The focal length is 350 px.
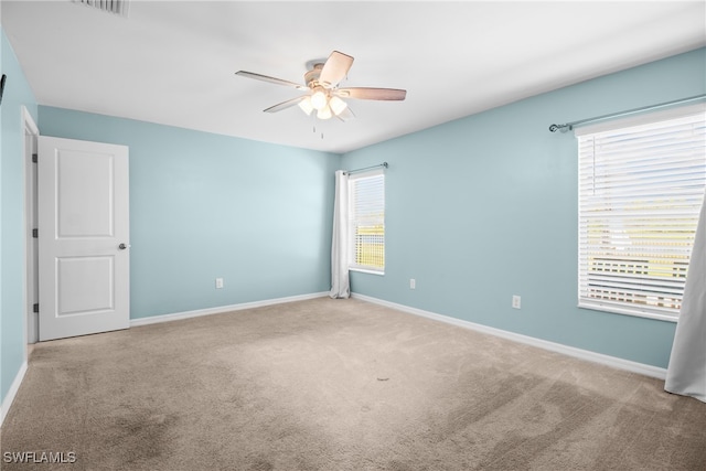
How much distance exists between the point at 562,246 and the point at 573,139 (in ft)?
3.20

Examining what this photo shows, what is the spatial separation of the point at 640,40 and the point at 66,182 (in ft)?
17.0

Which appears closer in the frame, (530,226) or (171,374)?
(171,374)

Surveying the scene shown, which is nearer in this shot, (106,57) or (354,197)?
(106,57)

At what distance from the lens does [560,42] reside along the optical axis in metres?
2.45

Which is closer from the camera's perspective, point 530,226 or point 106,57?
point 106,57

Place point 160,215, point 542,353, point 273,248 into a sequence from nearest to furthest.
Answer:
1. point 542,353
2. point 160,215
3. point 273,248

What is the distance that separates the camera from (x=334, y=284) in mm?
5711

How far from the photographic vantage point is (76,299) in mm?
3684

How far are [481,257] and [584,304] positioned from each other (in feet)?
3.55

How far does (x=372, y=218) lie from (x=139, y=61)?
3590 millimetres

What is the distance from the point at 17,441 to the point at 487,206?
161 inches

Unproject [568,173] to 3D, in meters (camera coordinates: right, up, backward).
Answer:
(1.97, 0.56, -3.18)

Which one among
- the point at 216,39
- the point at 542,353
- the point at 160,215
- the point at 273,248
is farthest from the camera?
the point at 273,248

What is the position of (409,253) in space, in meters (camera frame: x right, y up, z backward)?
(0.78, -0.24, -4.77)

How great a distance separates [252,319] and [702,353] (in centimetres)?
419

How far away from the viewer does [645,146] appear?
109 inches

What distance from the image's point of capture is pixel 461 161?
4.10 meters

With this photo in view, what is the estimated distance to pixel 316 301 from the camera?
541cm

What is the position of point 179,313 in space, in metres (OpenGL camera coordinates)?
(-2.22, -1.00, -4.45)

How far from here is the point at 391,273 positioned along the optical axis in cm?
507

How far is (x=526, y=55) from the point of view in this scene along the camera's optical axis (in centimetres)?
264

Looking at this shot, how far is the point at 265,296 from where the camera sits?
5203 millimetres
